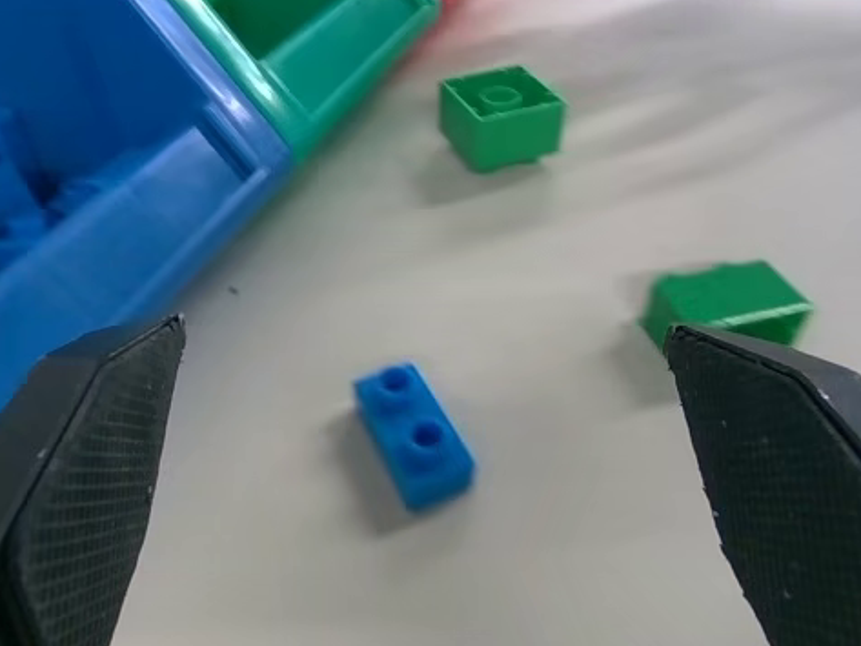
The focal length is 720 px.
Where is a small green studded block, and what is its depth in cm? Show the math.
Position in the image: (499, 113)
Endpoints: (441, 130), (564, 106)
Size in pixels = sqrt((564 - 441)**2 + (130 - 106)**2) = 125 px
True size ~ 4.2 cm
Depth = focal length * true size / size in pixels = 720 * 4.2 / 125 = 24.2 cm
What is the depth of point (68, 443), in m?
0.07
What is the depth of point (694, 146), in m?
0.25
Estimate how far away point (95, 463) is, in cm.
7.0
